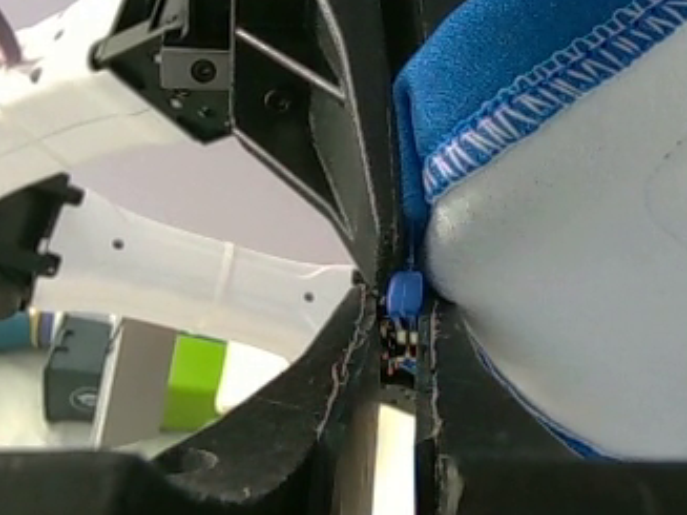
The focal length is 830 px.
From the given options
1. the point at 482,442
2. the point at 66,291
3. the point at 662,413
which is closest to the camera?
the point at 482,442

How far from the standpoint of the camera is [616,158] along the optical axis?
127 millimetres

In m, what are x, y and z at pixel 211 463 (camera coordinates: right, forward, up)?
(-0.011, 0.073, -0.017)

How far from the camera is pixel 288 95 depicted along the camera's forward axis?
179 millimetres

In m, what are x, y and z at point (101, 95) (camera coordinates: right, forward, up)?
(-0.096, 0.337, 0.065)

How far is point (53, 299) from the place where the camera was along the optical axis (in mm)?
503

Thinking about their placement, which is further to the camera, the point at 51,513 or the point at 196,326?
the point at 196,326

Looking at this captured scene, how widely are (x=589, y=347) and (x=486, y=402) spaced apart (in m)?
0.070

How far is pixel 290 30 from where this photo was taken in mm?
174

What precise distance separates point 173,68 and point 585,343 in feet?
0.403

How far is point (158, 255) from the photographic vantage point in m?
0.518

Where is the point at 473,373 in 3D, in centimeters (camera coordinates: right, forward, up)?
(1.6, 10.0, -1.4)

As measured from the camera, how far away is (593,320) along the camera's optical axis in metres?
0.150

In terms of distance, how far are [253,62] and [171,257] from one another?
357 millimetres

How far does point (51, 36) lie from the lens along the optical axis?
344 mm

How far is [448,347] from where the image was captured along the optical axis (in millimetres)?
109

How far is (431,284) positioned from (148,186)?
754mm

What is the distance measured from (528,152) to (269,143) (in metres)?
0.071

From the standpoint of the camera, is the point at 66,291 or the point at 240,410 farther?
the point at 66,291

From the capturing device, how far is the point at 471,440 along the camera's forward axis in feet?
0.262

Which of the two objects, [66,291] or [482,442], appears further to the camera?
[66,291]

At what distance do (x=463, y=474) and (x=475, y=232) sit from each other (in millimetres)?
99

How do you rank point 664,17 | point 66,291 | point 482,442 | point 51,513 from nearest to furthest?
point 51,513, point 482,442, point 664,17, point 66,291
